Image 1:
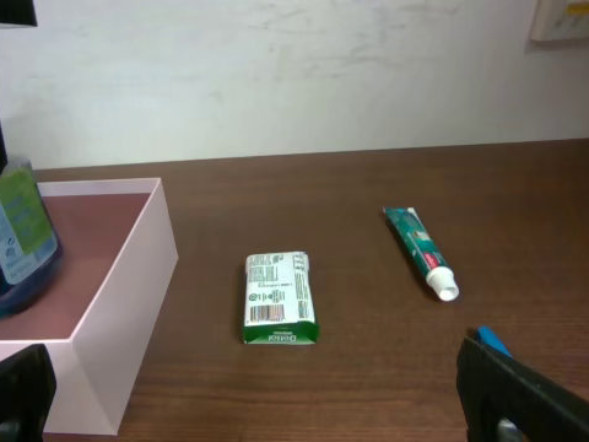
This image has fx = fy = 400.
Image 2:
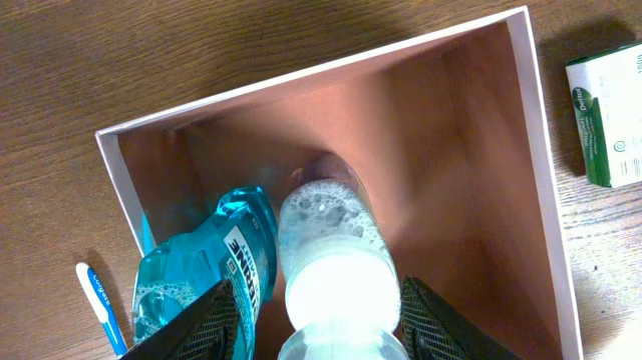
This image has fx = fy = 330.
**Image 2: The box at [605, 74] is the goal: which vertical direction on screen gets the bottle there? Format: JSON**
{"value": "up"}

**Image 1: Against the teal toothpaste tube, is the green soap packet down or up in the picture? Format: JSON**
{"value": "down"}

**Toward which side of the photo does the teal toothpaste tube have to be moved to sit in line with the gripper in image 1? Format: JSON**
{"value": "left"}

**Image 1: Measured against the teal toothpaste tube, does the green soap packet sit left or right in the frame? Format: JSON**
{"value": "left"}

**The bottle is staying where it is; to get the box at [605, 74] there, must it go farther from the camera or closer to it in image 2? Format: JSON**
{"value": "closer"}

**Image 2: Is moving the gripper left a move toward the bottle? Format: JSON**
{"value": true}

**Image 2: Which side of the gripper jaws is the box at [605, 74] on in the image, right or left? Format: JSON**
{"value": "right"}

